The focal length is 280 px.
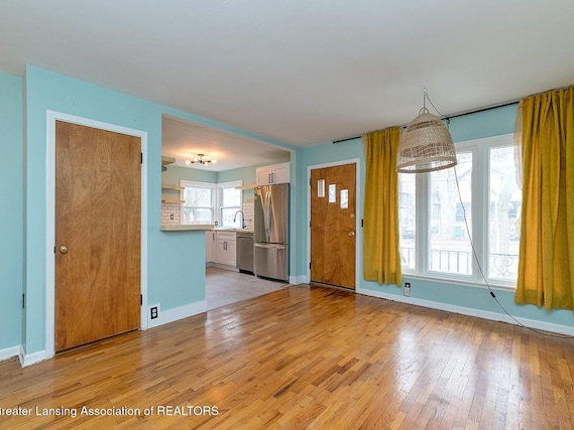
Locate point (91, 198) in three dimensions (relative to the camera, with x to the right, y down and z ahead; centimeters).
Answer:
(-178, -15, 253)

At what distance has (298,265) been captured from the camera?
4980mm

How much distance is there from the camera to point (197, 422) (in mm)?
1568

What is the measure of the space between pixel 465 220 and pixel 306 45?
2.76m

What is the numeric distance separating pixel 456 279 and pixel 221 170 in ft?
19.1

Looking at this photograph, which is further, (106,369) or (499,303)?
(499,303)

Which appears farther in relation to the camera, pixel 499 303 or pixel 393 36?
pixel 499 303

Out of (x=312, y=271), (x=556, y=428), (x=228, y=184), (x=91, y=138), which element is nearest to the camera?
(x=556, y=428)

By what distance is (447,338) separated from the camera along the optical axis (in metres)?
2.70

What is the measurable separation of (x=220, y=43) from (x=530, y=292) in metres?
3.71

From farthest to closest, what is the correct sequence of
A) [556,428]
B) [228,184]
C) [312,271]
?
[228,184] > [312,271] > [556,428]

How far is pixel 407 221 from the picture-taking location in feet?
12.7

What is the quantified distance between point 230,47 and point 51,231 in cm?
207

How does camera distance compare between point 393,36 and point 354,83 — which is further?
point 354,83

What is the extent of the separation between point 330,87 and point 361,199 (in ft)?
6.64

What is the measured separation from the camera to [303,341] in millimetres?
2602

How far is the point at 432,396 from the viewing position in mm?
1827

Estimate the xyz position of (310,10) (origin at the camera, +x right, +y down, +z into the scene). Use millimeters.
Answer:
(137, -1220, 1678)

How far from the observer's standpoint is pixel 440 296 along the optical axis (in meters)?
3.57

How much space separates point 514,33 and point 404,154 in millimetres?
1024

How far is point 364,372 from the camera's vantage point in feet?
6.89

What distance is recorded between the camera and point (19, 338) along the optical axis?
2.36m

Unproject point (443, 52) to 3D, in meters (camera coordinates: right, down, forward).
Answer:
(1.17, -1.22, 2.13)
